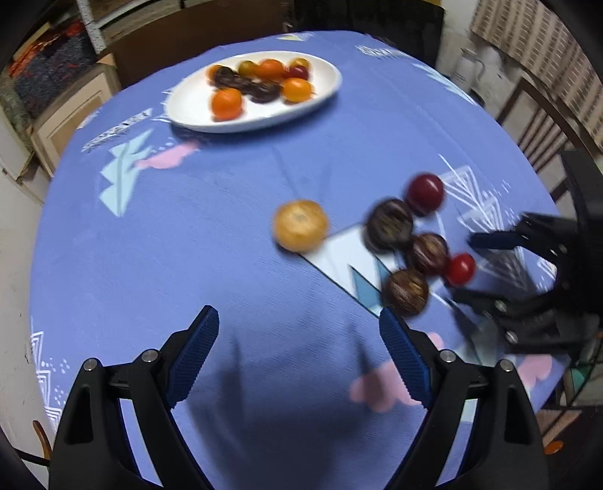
**Find the real distance, not the image one, between the spot at (242, 75) and the spot at (136, 161). I need it in millimeters.**
207

**Tell me how far it is between the spot at (485, 254) and the spot at (399, 184). I need it in millimeters.**
121

**From where this photo was taken, how far away is the spot at (169, 246), in millimeters?**
193

**Which is the more faraway one, the spot at (242, 75) or the spot at (399, 184)?**
spot at (242, 75)

**In this image, is the spot at (485, 254) over 77 mm away from the camera? Return a boolean.**
true

**Which of the spot at (308, 339) or the spot at (136, 161) is the shorter distance from the camera?**
spot at (308, 339)

**camera to the spot at (263, 267) distance pls
I need it in millimeters.**
185

